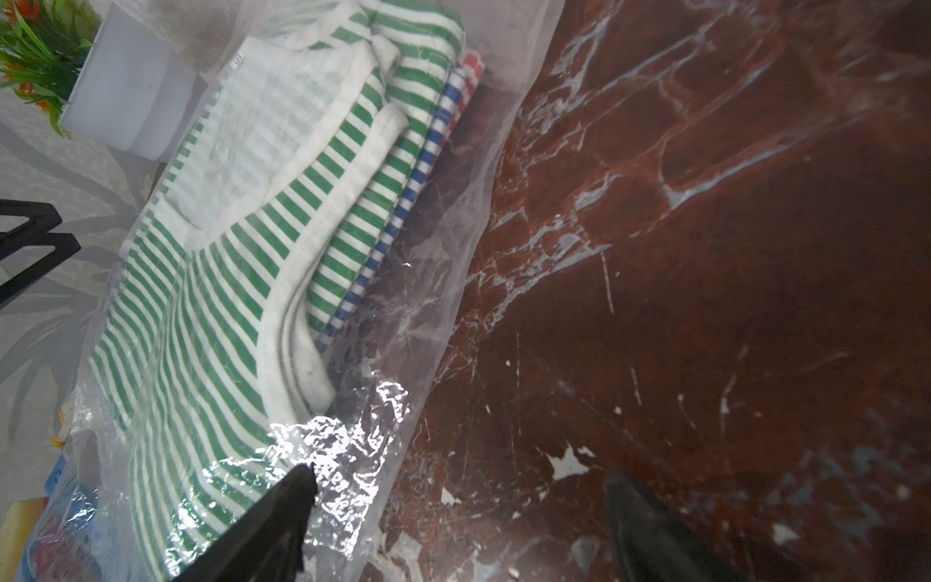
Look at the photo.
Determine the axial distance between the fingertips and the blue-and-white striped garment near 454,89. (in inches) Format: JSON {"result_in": 4.6}
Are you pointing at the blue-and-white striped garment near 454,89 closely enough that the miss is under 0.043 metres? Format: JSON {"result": false}
